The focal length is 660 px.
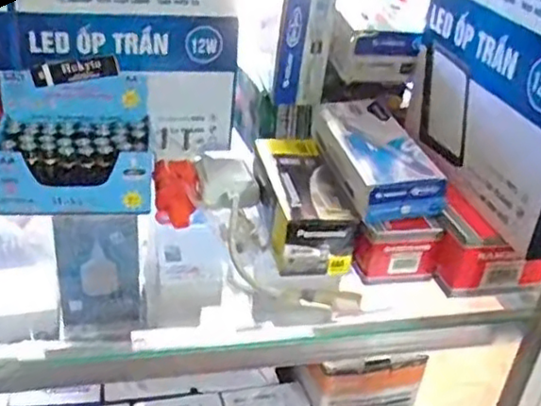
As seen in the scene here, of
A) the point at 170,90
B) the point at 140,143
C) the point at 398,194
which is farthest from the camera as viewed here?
the point at 170,90

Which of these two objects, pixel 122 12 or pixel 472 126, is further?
pixel 122 12

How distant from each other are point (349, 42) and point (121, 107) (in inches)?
7.72

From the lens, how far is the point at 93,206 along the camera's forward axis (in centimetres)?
50.7

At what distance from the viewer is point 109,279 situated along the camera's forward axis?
0.69 metres

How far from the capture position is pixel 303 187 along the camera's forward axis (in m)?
0.50

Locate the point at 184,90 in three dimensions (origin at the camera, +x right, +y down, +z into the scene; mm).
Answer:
(-77, -101, 589)

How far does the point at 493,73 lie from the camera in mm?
443

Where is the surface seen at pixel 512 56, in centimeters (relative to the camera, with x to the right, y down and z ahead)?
(15.1, -9.2, 42.2)

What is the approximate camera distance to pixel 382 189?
44.6 cm

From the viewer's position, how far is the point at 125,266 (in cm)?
68.5

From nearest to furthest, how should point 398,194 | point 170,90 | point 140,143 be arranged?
point 398,194, point 140,143, point 170,90

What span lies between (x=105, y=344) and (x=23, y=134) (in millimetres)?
287

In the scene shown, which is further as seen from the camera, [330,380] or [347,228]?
[330,380]

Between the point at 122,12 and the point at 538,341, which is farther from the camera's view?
the point at 122,12

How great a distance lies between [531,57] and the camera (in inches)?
15.92

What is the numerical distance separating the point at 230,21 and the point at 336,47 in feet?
0.31

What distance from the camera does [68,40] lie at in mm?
544

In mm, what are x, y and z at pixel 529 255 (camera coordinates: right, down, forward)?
(163, 33, 424)

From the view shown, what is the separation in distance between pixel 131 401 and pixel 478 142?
40.0 centimetres

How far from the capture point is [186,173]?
21.69 inches

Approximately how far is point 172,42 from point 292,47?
10.6 centimetres

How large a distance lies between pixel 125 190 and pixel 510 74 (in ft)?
0.94
